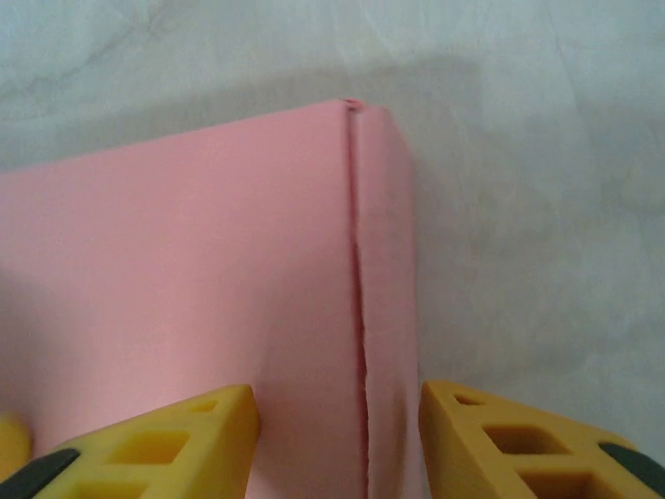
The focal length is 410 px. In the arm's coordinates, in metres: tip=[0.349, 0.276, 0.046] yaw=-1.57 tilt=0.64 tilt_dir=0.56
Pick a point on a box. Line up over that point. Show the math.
Box: pixel (188, 270)
Going straight down, the gripper lands at: (334, 404)
Offset right in the image ≈ -0.036 m
Offset up in the image ≈ 0.031 m
Image right, in the arm's axes = (cos(yaw), sin(yaw)) = (cos(-1.57), sin(-1.57)) = (0.001, -1.000)
Image up, in the arm's axes = (-sin(yaw), cos(yaw)) = (1.000, 0.001)
Move = offset right · image right + offset up · image up = -0.036 · (0.001, -1.000) + 0.031 · (1.000, 0.001) = (0.031, 0.036) m
Target = tip + move = (0.349, 0.276) + (0.031, 0.036) = (0.380, 0.312) m
Distance to move = √(0.031² + 0.036²) = 0.048 m
Lined up to begin with (within 0.02 m)? 0.048 ≥ 0.02, so no
